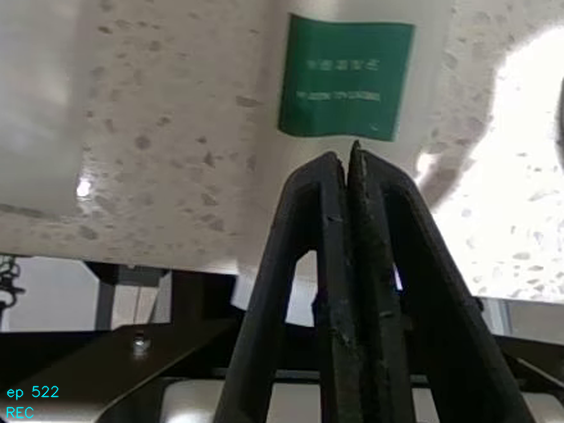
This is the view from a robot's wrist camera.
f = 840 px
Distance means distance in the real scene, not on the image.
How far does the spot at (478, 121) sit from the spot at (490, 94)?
In the real scene, the spot at (490, 94) and the spot at (478, 121) are separated by 0.8 centimetres, point to point.
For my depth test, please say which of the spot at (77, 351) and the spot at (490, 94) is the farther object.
Measured from the camera, the farther of the spot at (77, 351) and the spot at (490, 94) is the spot at (77, 351).
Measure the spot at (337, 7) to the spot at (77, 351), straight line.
Straight-line distance, the spot at (337, 7) to the spot at (77, 351): 24.4 centimetres.
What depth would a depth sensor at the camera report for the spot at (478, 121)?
In camera coordinates, the spot at (478, 121) has a depth of 21.1 centimetres.
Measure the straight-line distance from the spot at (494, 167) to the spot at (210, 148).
The spot at (210, 148) lies at a distance from the spot at (494, 167) of about 7.4 centimetres.
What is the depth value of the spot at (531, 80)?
The spot at (531, 80) is at a depth of 20.6 centimetres.
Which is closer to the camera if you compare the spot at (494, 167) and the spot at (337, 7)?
Weighing the spot at (494, 167) against the spot at (337, 7) for camera distance, the nearer is the spot at (337, 7).
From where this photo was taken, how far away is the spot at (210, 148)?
The picture puts the spot at (210, 148) at a depth of 20.5 centimetres.
